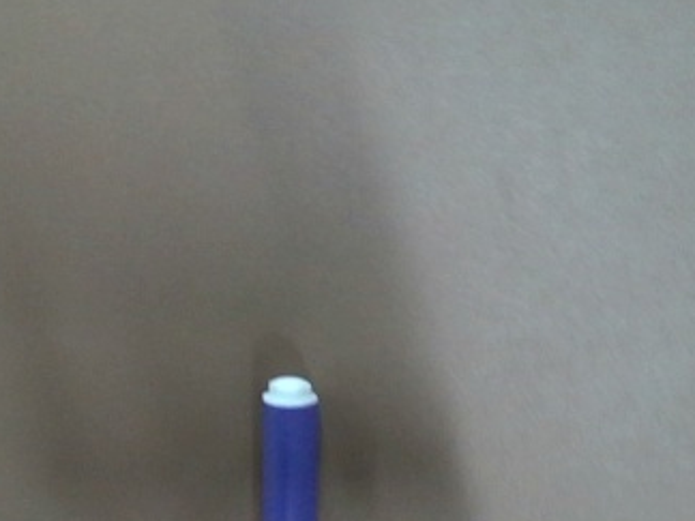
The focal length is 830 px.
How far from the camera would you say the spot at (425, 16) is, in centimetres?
22.3 cm from the camera.
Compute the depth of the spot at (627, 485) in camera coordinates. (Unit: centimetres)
I'd estimate 22.6 cm.
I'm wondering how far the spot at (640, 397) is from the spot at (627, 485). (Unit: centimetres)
Close to 2.4 cm.
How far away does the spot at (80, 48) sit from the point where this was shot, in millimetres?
I'd say 228 mm.
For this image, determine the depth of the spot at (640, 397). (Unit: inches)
Estimated at 8.9 in.
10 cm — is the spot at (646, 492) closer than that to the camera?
no
